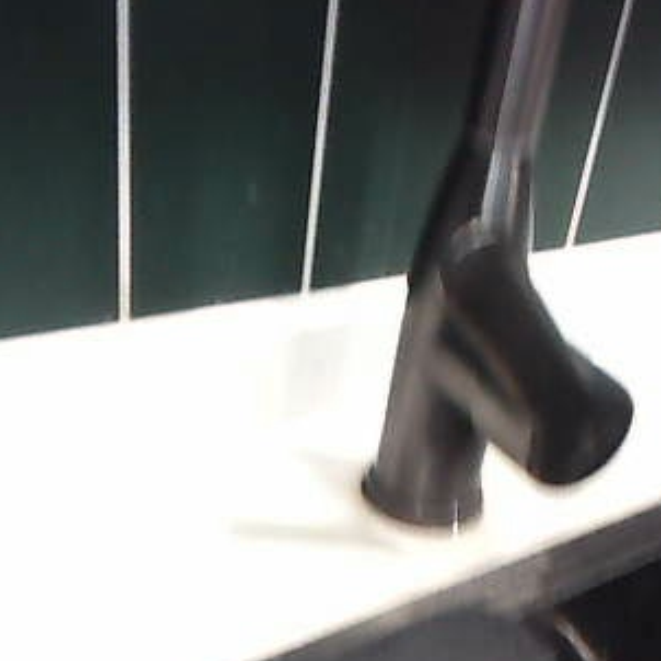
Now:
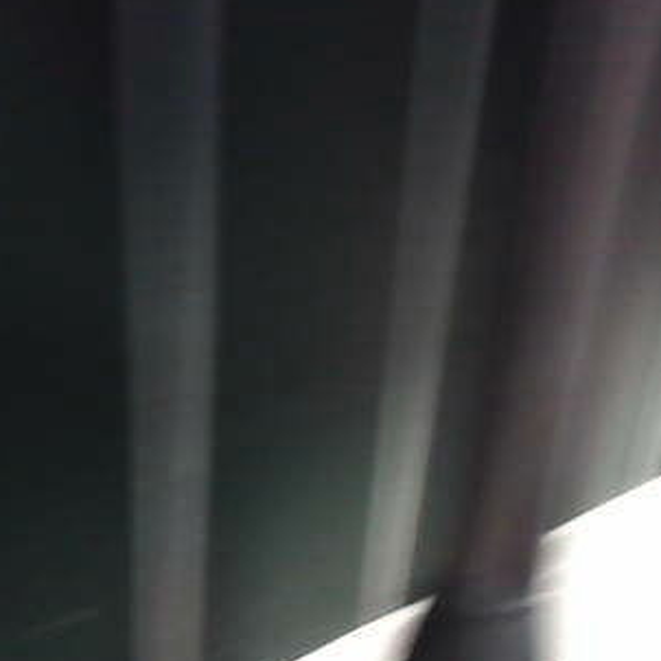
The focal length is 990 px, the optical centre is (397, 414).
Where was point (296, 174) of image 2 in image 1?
out of view
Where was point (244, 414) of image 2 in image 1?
[362, 79]
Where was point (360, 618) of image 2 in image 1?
hidden
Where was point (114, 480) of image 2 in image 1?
[285, 102]
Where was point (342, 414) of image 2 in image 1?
[425, 98]
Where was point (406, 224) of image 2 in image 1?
out of view
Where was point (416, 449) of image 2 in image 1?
hidden
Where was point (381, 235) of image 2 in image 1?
out of view
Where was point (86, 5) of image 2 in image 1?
out of view
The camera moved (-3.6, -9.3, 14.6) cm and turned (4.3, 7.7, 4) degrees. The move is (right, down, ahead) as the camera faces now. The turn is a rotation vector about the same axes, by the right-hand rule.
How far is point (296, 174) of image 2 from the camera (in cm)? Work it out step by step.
In image 1: out of view, so can't triangulate
Depth by eye ~ 20.5 cm
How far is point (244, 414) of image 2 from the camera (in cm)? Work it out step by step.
In image 1: (362, 79)
Lens distortion: small
With the camera's turn undone = (362, 79) rotated by (-4.3, -7.7, -4) degrees = (209, 163)
Shift in y = 163 - 414 = -251 px
Pixels from centre = 163 - 414 = -251 px
Depth = (focal length * move down - pixels from centre * move ahead) / shift = (990 * (-9.3) - (-251) * 14.6) / (-251) = (-9207 - (-3664.6)) / (-251) = -5542.4 / (-251) = 22.1 cm
